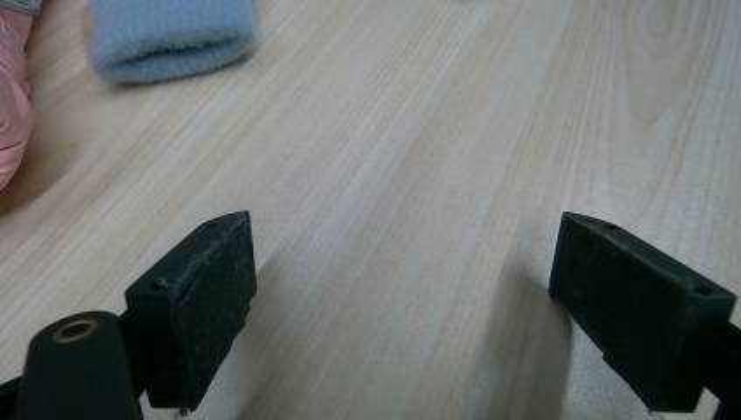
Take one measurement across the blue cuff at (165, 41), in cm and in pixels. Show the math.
Physical span ≈ 5.3 cm
Endpoints: (91, 41), (252, 41)
Span in the image = 252 - 91 = 161 px
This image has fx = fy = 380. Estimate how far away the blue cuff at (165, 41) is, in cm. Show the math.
Distance = focal length · physical span / span in the image = 380 · 5.3 / 161 = 12.5 cm
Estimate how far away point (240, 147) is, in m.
0.127
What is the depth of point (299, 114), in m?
0.133
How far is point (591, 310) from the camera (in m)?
0.080
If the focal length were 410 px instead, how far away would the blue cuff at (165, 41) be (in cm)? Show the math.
Distance = focal length · physical span / span in the image = 410 · 5.3 / 161 = 13.5 cm
